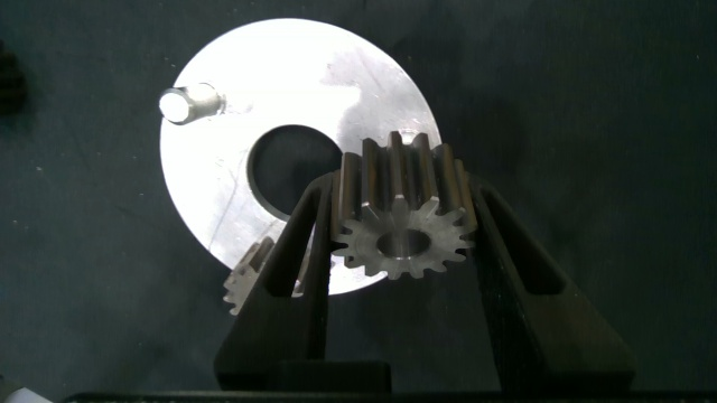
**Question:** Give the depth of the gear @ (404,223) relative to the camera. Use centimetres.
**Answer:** 9.7

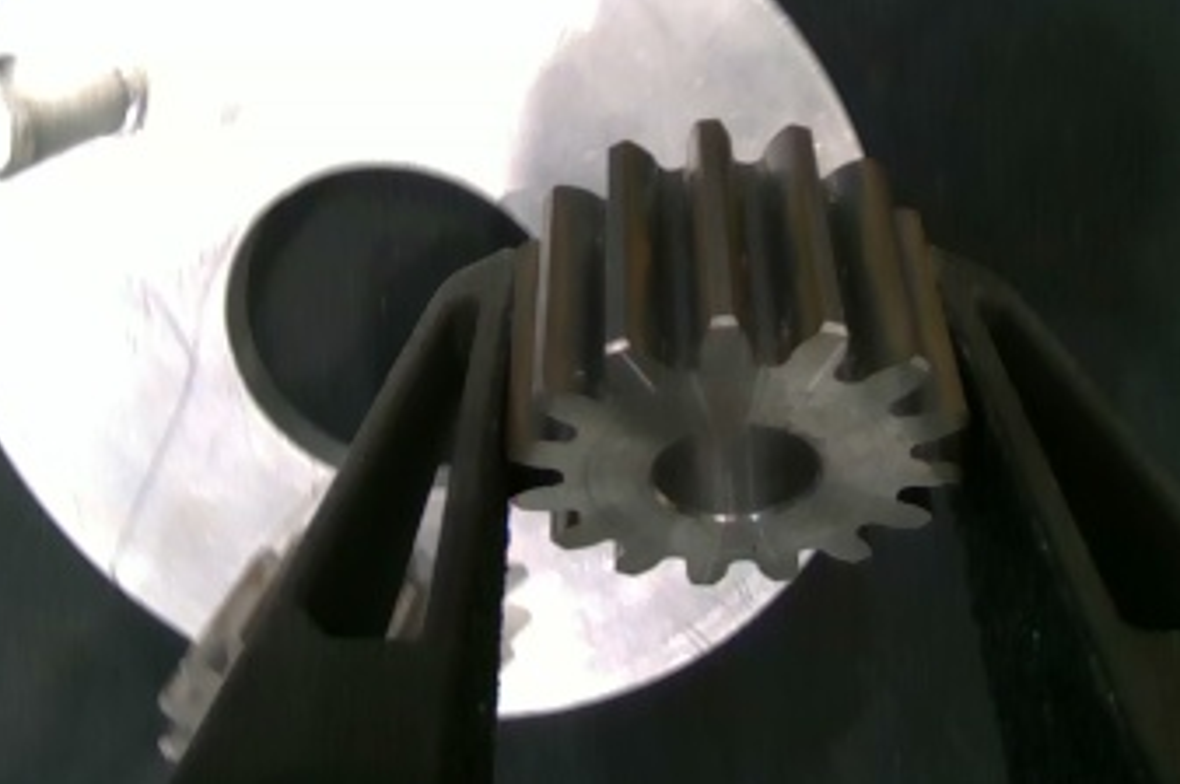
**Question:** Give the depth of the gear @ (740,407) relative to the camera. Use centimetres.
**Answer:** 9.6

